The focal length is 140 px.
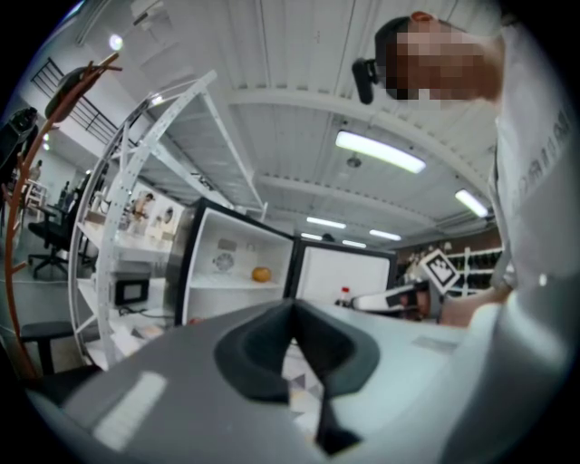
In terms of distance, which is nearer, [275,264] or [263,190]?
[275,264]

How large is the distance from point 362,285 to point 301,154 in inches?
90.86

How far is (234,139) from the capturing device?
1.69m

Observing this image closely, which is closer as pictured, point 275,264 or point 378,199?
point 275,264

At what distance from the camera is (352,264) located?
0.50 m

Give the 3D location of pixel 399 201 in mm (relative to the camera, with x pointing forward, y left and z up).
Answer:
(2722, -2551, 720)

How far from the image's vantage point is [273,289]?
57.8 centimetres

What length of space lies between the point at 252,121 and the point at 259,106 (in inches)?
12.02

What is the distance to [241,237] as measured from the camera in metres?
0.62

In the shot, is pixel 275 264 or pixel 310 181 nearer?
pixel 275 264

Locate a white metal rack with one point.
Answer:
[120,208]

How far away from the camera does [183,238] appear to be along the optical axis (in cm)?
31.1

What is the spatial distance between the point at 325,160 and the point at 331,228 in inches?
121.69

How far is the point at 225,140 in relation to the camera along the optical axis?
2.632ft

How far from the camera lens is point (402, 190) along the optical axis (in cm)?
232.8

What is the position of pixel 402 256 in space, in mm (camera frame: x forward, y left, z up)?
(4455, -4351, -984)

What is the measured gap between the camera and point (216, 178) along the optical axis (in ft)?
4.58

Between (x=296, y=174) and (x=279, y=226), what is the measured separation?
2.59m
